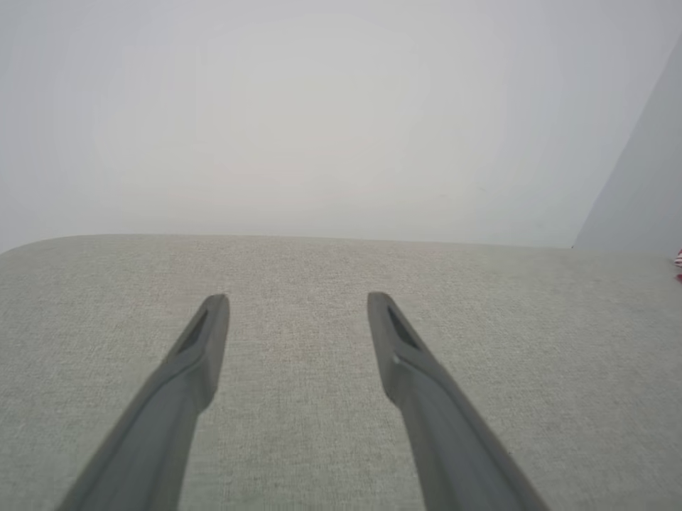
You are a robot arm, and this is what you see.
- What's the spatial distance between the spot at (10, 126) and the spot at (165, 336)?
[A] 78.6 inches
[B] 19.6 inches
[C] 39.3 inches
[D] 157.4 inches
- B
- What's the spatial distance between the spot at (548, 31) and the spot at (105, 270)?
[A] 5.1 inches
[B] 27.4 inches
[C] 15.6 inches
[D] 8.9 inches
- B
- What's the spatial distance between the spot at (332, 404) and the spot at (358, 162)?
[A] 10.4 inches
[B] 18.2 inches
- B
